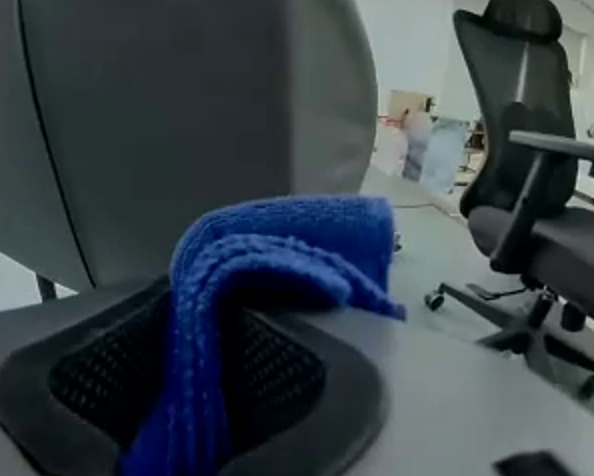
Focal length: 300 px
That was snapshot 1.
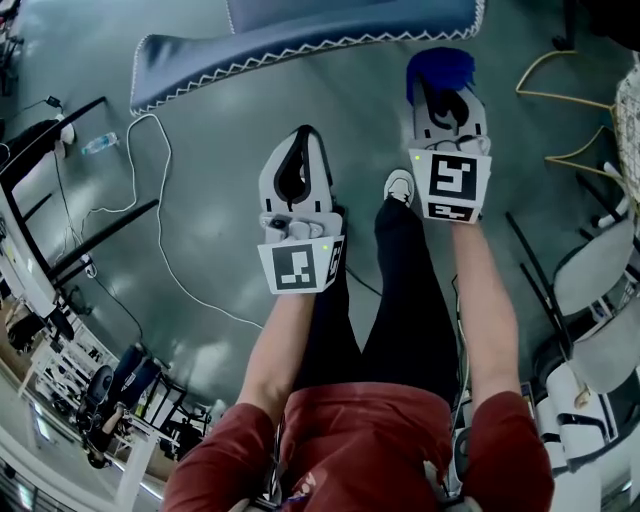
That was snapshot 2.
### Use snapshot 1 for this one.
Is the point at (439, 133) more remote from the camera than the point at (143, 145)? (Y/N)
Y

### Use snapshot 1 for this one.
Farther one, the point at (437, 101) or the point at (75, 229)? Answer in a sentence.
The point at (437, 101) sits farther back.

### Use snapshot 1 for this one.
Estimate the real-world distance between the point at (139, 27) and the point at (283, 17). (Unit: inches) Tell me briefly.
Approximately 3.0 in.

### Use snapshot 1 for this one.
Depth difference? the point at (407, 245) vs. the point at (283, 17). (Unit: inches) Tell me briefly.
by 59.2 in

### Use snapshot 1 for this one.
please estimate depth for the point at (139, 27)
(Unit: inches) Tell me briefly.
Depth: 4.4 in.

